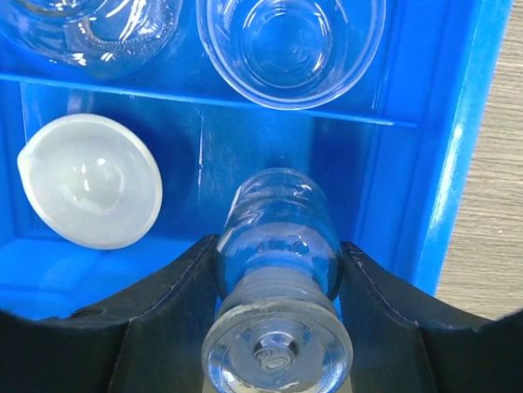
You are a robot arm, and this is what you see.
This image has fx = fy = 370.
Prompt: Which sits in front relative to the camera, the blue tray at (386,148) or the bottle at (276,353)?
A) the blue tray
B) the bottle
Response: B)

